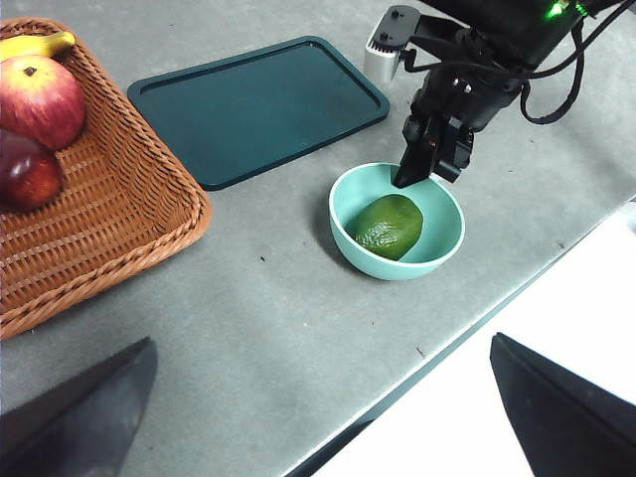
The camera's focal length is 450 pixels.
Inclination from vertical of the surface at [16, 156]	72°
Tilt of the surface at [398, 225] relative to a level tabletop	7°
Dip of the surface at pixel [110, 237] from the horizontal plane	0°
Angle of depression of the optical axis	55°
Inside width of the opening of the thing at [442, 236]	11.0 cm
